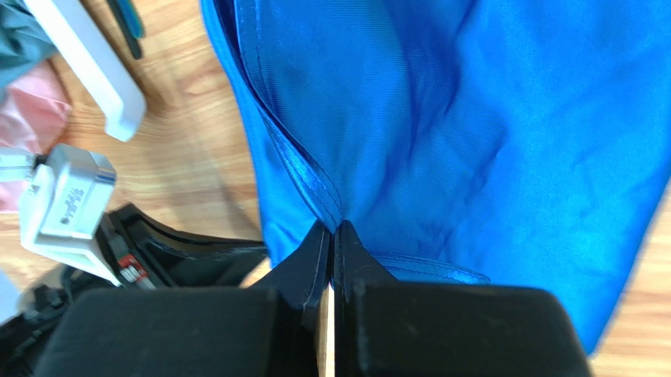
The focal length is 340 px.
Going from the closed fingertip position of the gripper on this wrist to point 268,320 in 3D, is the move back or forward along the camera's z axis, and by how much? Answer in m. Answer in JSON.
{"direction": "back", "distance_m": 0.115}

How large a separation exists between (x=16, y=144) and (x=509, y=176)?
1.420 feet

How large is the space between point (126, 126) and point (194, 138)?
50 mm

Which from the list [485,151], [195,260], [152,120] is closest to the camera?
[485,151]

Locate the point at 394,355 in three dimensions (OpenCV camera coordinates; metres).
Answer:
(0.006, 0.015, 0.030)

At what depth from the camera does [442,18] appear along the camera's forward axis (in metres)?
0.179

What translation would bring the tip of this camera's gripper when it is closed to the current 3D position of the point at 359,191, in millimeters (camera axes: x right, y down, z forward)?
(20, -14, 83)

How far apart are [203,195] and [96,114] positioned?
12.4cm

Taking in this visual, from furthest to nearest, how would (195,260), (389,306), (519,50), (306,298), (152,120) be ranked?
(152,120) > (195,260) > (519,50) > (306,298) > (389,306)

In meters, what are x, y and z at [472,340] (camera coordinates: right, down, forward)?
(0.013, 0.014, 0.031)

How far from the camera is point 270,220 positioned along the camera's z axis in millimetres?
290

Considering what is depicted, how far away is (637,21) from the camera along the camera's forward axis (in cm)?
15.3

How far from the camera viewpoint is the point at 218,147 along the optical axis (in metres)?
0.277

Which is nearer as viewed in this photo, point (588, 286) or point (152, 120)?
point (588, 286)

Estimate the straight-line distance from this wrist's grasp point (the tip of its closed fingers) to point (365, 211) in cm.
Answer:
9.4

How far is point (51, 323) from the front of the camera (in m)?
0.197

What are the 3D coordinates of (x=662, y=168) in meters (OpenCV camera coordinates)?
(0.174, -0.010, 0.175)

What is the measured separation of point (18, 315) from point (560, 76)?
333 millimetres

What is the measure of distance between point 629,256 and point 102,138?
427 millimetres

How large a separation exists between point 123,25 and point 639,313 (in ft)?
1.352

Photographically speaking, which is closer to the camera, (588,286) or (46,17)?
(588,286)

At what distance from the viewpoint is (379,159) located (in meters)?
0.223

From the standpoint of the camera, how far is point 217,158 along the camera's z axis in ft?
0.928

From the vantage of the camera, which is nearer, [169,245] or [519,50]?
[519,50]

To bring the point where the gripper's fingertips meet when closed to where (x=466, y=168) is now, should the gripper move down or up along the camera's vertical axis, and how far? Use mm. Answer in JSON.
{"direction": "up", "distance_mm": 29}

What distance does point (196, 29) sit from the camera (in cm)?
23.3

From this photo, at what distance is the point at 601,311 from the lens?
8.85 inches
